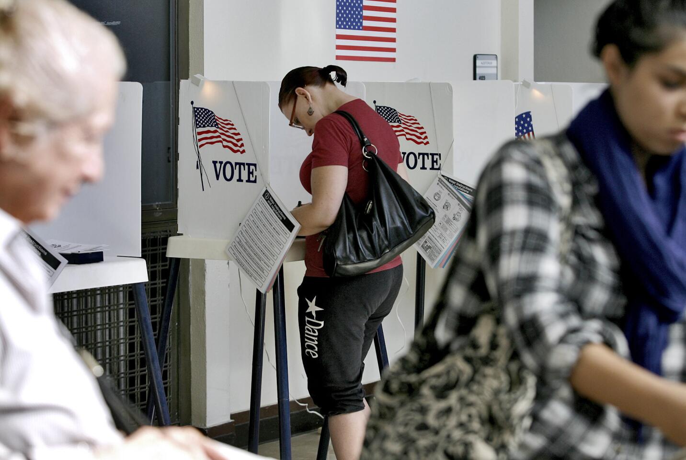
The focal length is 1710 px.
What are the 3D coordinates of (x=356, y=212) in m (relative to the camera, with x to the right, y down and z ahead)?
(0.04, -0.06, 5.39)

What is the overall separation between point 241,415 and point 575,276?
5.52 meters

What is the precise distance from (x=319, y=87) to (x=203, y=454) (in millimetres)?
3586

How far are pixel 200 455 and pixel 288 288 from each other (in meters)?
5.79

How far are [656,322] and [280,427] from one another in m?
3.57

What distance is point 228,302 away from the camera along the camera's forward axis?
7.47m

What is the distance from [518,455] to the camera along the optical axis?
2209 millimetres

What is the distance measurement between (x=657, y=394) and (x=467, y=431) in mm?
331

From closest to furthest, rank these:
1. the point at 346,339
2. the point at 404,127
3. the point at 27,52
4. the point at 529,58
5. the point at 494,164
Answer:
1. the point at 27,52
2. the point at 494,164
3. the point at 346,339
4. the point at 404,127
5. the point at 529,58

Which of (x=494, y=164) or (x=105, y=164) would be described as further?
(x=105, y=164)

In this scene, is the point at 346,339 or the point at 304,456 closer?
the point at 346,339

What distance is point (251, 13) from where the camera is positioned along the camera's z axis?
7.40 metres

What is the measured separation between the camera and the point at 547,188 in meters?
2.24

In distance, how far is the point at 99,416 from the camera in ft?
6.05

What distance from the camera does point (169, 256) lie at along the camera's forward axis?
6.04 m

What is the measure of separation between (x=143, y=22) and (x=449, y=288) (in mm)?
4652

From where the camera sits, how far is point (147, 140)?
23.0 feet

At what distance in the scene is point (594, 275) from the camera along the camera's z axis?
225cm

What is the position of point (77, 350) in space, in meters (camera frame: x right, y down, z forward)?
(-0.41, 0.19, 2.63)

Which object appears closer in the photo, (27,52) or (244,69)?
(27,52)

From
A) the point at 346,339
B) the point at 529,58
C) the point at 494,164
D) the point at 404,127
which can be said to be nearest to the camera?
the point at 494,164

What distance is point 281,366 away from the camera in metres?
5.71

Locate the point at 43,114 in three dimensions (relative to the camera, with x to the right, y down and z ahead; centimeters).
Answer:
(-30, -12, 171)
